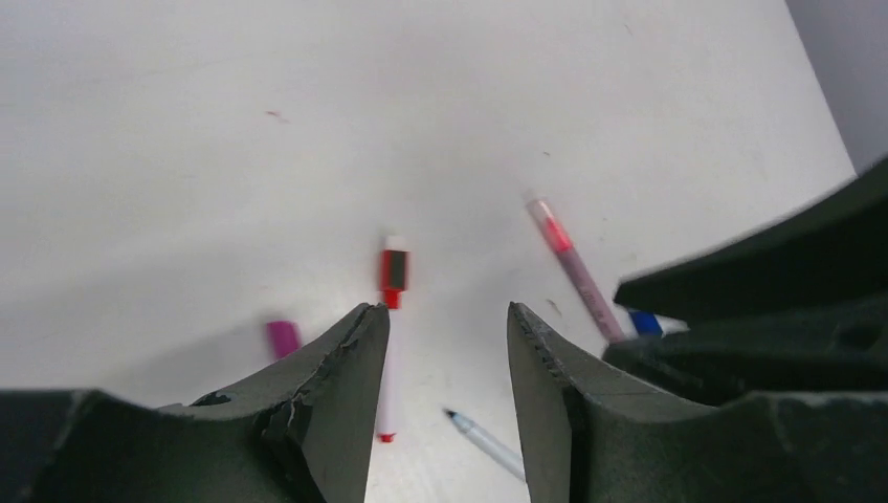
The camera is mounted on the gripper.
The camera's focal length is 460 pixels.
If you swept your gaze across the photo from one side edge to the other, which edge, right or left, should you start from to reach the pink highlighter seen at column 282, row 329 as late as possible?
=> right
If the photo is rotated 90 degrees clockwise, which ends up farther left: the pink highlighter seen at column 282, row 329 or the white pen seen at column 472, row 432?
=> the white pen
Rotating the picture 90 degrees counterclockwise, which would sit farther right, the pink highlighter seen at column 282, row 329 or the white pen seen at column 472, row 432?
=> the white pen
Would the pink highlighter seen at column 282, row 329 mostly fit inside a crop of the image's left half?
=> yes
